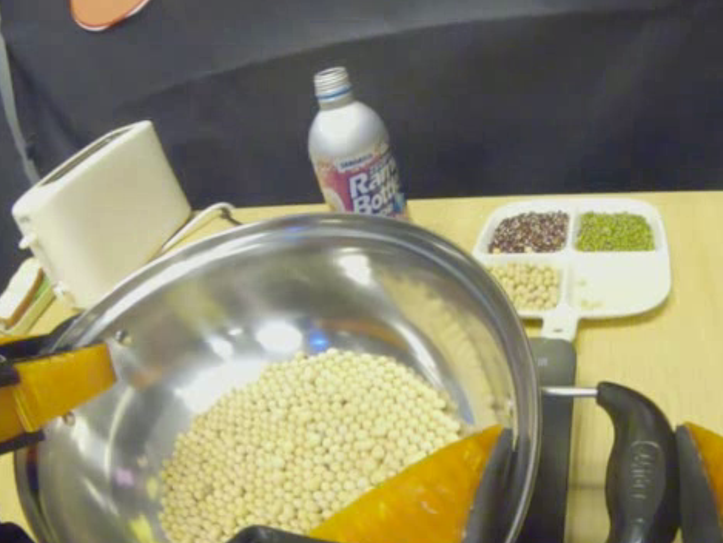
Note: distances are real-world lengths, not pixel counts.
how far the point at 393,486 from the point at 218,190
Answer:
Close to 31.0 inches.
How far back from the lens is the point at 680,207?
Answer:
About 14.9 inches from the camera.
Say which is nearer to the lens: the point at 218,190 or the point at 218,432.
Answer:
The point at 218,432 is nearer.
